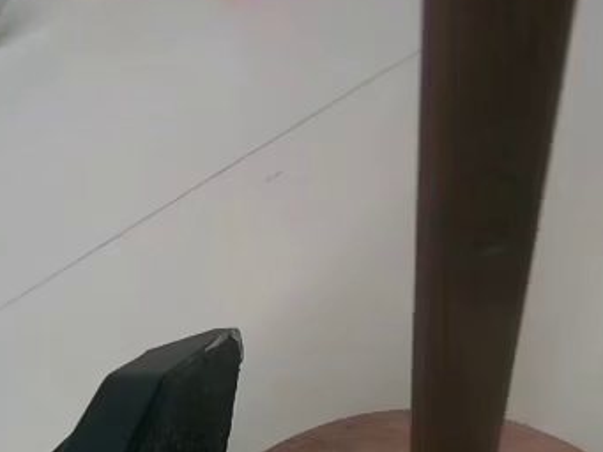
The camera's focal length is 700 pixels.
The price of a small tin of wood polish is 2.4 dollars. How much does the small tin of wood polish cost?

2.4 dollars

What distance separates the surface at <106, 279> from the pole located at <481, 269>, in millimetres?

215 mm

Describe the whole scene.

A tall dark brown bar rises on the right in front of a pale surface crossed by a thin diagonal line. A dark, angular piece with a worn tip pokes in at the lower left, and the curved edge of a reddish-brown surface shows at the bottom.

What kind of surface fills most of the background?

It is a plain, pale, whitish surface with a thin line running across it.

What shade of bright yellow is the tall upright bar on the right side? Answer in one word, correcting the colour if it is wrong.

Brown

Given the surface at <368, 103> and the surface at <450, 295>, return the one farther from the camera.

the surface at <368, 103>

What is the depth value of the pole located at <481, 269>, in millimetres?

64 mm

